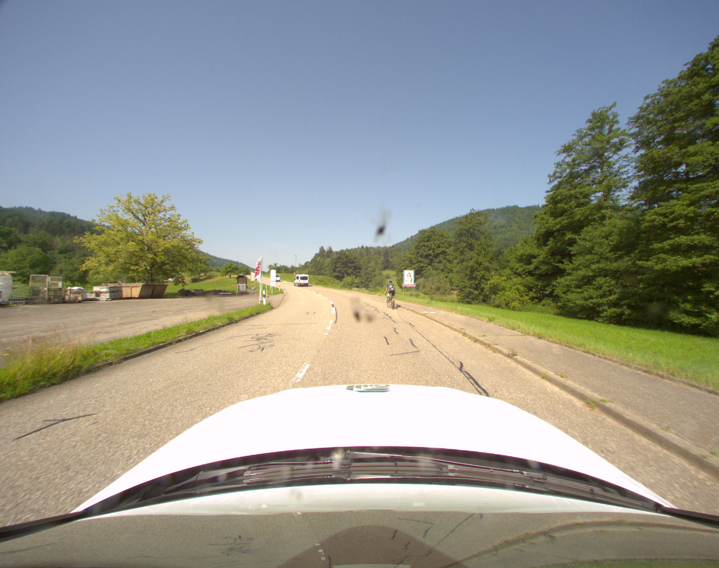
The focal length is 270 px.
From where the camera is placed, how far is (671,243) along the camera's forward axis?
16.6 m

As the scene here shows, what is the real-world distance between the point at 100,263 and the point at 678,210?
142 ft

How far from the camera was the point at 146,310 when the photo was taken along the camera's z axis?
51.8 feet

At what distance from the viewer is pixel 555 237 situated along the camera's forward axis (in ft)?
121

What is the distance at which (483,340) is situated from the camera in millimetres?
6591

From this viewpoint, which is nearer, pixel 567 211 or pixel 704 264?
pixel 704 264

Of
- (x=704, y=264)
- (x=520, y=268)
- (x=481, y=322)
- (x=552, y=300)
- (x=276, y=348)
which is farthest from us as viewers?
(x=520, y=268)

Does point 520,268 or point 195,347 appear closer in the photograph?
point 195,347

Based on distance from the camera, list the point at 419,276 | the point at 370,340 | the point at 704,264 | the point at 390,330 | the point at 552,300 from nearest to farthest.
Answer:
the point at 370,340 → the point at 390,330 → the point at 704,264 → the point at 552,300 → the point at 419,276

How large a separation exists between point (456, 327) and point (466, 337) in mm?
1112

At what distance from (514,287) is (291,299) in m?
29.1

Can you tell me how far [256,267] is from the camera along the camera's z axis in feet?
129

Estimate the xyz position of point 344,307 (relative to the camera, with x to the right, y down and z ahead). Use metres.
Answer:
(-1.32, 1.59, 17.37)

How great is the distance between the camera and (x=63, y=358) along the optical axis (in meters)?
4.80

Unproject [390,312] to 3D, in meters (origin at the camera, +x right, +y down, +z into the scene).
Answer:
(1.37, 1.55, 13.99)

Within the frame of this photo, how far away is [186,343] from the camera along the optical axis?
7546mm

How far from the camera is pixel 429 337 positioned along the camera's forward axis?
760 centimetres

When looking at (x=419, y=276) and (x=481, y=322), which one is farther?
(x=419, y=276)

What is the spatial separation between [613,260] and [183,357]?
31467 millimetres

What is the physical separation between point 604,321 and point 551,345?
76.4ft

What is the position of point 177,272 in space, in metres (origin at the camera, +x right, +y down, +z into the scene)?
(-21.57, -1.13, 31.10)

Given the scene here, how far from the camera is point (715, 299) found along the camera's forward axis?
1737 cm

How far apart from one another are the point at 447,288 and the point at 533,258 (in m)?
26.8
